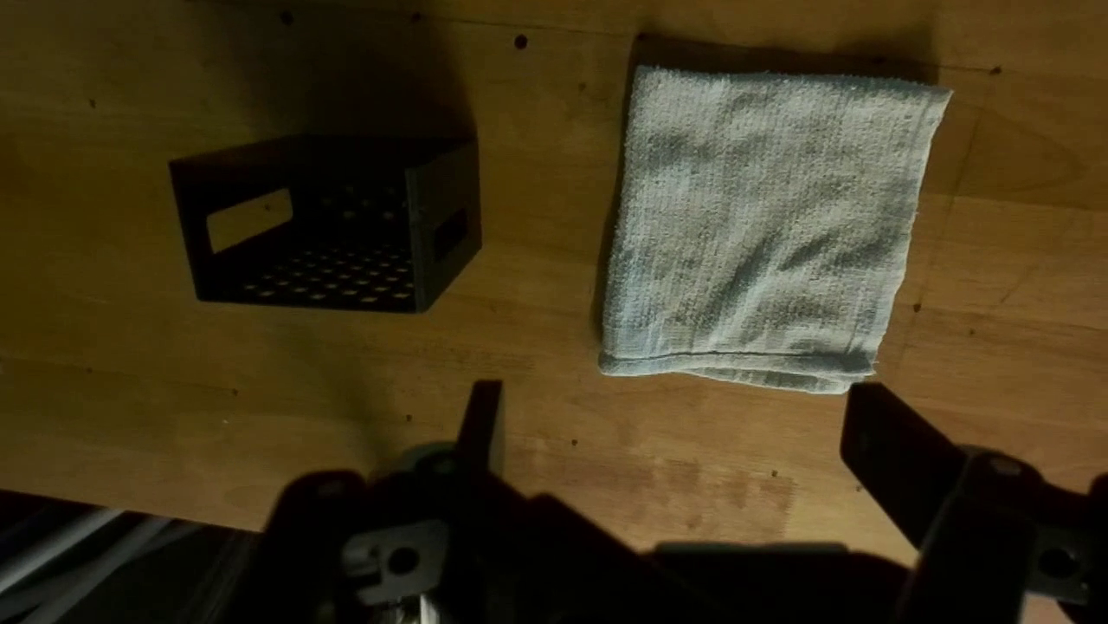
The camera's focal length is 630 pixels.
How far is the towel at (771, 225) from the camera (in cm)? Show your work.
Physical span ≈ 19.2 cm
Edges: (615, 202), (909, 246)
Span in the image = √((909 - 615)² + (246 - 202)²) = 297 px
Depth = focal length × physical span / span in the image = 630 × 19.2 / 297 = 40.7 cm
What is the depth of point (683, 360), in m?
0.470
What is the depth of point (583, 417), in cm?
51.4
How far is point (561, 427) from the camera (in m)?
0.520
